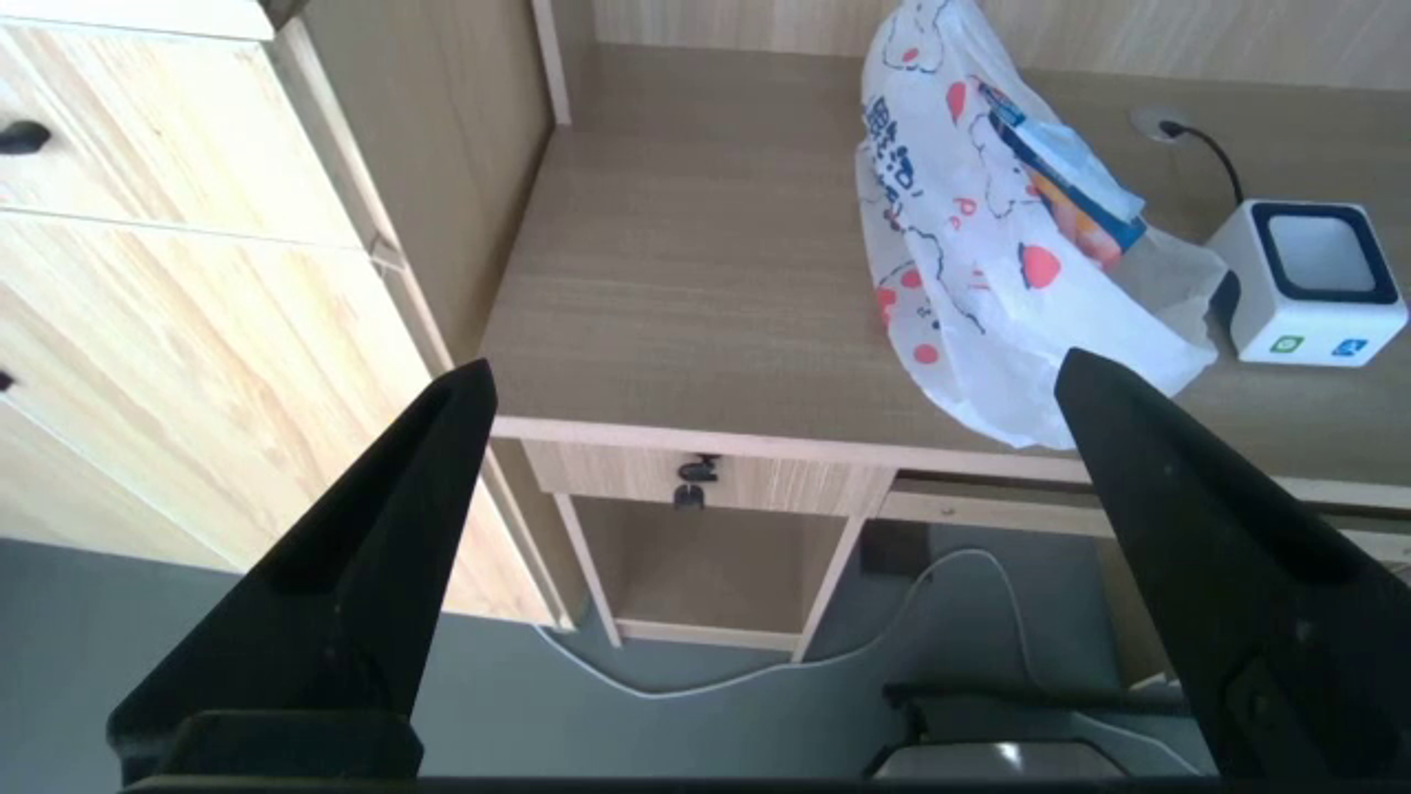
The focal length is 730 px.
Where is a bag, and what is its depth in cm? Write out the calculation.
Location: (960, 263)
Endpoints: (893, 342), (1090, 150)
Span in pixels = √((1090 - 893)² + (342 - 150)²) = 275 px
Actual span ≈ 16.7 cm
Distance = focal length × actual span / span in pixels = 730 × 16.7 / 275 = 44.3 cm
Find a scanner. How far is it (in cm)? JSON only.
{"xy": [1317, 279], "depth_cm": 52.0}
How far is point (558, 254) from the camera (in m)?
0.591
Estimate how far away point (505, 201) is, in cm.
60.8
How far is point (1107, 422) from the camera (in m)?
0.114
